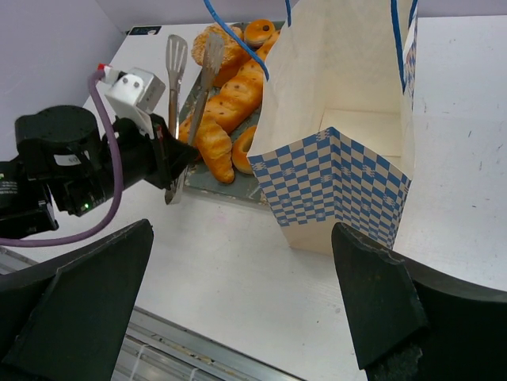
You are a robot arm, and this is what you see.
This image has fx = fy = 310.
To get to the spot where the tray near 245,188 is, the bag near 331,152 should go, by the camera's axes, 0.084 m to the left, 0.026 m down and 0.290 m forward.
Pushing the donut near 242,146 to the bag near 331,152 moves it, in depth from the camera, closer
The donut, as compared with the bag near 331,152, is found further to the left in the image.
